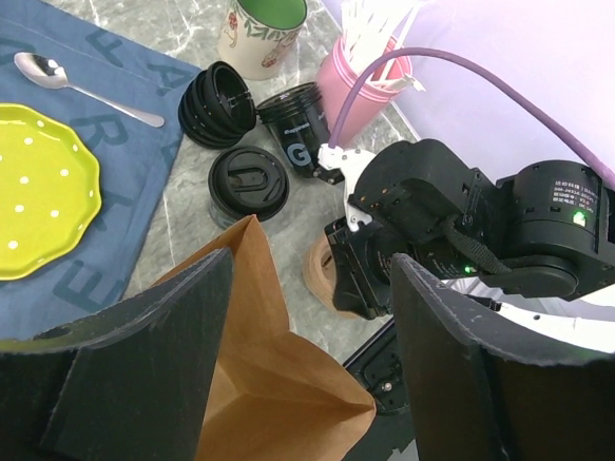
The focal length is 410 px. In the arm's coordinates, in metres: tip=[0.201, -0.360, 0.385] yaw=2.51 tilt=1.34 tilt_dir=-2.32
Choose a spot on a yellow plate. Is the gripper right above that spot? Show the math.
Yellow plate: at (45, 191)
Going straight down, the gripper lands at: (173, 350)
Offset right in the image ≈ -0.158 m
Offset up in the image ≈ 0.153 m
Image right, in the arm's axes = (cos(yaw), sin(yaw)) = (cos(2.51), sin(2.51)) = (-0.807, 0.590)
Image up, in the arm's axes = (-sin(yaw), cos(yaw)) = (-0.590, -0.807)
Move = offset right × image right + offset up × image up = -0.158 × (-0.807, 0.590) + 0.153 × (-0.590, -0.807) = (0.037, -0.217) m
Goal = tip + move = (0.201, -0.360) + (0.037, -0.217) = (0.238, -0.577) m
Length of the move = √(0.037² + (-0.217)²) = 0.220 m
Lined up (within 0.02 m)? 0.220 ≥ 0.02, so no
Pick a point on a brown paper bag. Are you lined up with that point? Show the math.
Brown paper bag: at (284, 404)
Going straight down, the gripper lands at: (173, 350)
Offset right in the image ≈ 0.061 m
Offset up in the image ≈ -0.050 m
Image right, in the arm's axes = (cos(yaw), sin(yaw)) = (cos(2.51), sin(2.51)) = (-0.807, 0.590)
Image up, in the arm's axes = (-sin(yaw), cos(yaw)) = (-0.590, -0.807)
Move = offset right × image right + offset up × image up = 0.061 × (-0.807, 0.590) + (-0.050) × (-0.590, -0.807) = (-0.020, 0.076) m
Goal = tip + move = (0.201, -0.360) + (-0.020, 0.076) = (0.181, -0.284) m
Length of the move = √((-0.020)² + 0.076²) = 0.079 m
Lined up (within 0.02 m)? 0.079 ≥ 0.02, so no
